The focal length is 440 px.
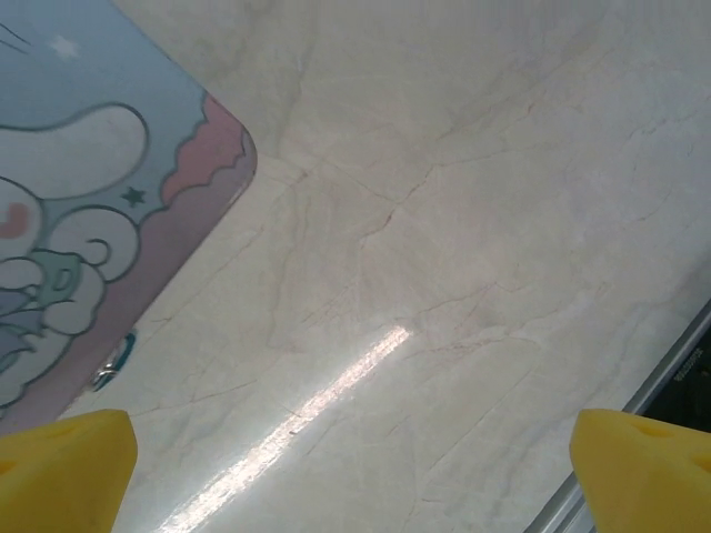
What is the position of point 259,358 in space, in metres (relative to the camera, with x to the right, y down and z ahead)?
(-0.044, 0.044, 0.215)

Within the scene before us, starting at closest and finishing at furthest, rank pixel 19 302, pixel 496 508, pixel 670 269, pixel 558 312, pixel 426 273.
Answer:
1. pixel 19 302
2. pixel 426 273
3. pixel 496 508
4. pixel 558 312
5. pixel 670 269

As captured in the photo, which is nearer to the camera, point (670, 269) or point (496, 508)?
point (496, 508)

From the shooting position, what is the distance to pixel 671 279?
378mm

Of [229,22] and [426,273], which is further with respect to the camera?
[426,273]

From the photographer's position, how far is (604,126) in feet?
1.096

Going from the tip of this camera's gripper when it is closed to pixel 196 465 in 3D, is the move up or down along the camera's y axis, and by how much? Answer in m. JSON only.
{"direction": "down", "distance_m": 0.057}

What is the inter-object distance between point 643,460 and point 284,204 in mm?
180

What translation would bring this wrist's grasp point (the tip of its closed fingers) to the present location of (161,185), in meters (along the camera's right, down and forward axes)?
(-0.055, -0.059, 0.033)

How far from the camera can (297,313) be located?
0.224 meters

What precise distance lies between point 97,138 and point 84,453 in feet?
0.272

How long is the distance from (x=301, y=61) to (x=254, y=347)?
147 mm

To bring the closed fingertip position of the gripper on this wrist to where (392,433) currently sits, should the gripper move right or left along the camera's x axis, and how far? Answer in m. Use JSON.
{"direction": "right", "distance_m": 0.024}

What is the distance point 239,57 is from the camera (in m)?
0.209

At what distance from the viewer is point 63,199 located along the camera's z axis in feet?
0.377

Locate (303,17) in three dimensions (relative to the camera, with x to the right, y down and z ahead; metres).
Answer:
(-0.023, -0.130, 0.224)

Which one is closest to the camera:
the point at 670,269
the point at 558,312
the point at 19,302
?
the point at 19,302

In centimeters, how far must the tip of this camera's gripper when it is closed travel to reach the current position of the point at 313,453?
15.0

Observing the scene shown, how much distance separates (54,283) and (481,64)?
267 millimetres

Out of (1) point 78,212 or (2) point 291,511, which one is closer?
(1) point 78,212

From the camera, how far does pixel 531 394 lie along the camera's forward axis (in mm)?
300

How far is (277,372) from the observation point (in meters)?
0.219

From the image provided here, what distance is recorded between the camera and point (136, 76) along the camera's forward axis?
0.400 feet

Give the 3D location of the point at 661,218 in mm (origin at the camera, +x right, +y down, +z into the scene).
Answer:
(268, -43, 371)

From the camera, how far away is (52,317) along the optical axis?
114 millimetres

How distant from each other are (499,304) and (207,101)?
22.3 centimetres

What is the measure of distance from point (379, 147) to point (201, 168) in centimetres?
13.4
